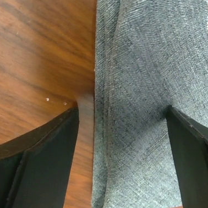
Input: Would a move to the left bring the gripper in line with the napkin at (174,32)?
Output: no
